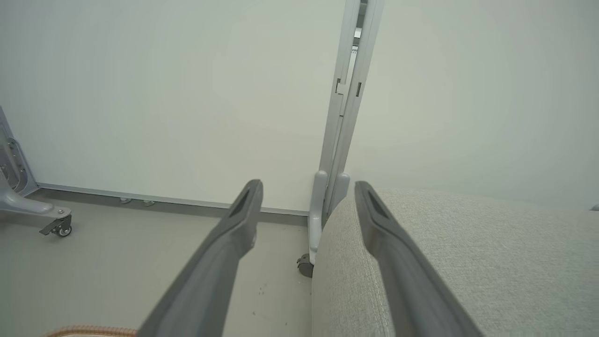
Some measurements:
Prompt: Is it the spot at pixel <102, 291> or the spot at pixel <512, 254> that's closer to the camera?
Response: I'd say the spot at pixel <512, 254>.

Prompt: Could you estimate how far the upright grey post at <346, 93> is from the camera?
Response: The upright grey post at <346, 93> sits about 59.6 centimeters away.

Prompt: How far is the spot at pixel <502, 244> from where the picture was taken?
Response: Its depth is about 28.4 centimeters.

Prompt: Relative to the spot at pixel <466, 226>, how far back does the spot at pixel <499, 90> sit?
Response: The spot at pixel <499, 90> sits 26.0 centimeters further back.

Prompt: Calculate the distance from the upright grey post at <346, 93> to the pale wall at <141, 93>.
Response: Close to 54.2 centimeters.

